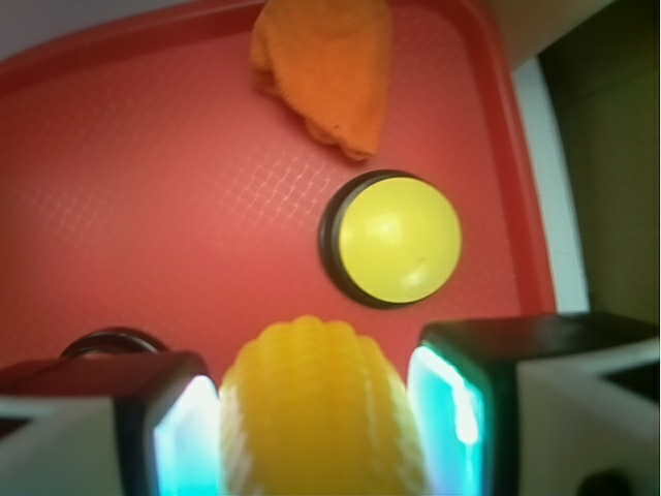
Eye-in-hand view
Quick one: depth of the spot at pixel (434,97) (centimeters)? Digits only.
22.4
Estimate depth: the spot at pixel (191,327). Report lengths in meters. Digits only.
0.217
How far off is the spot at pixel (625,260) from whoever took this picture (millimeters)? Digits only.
218
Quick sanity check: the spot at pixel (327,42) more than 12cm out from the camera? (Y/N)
Y
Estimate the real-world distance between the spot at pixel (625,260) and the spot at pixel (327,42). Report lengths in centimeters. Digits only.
24.4
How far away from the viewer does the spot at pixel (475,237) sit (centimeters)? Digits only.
22.9
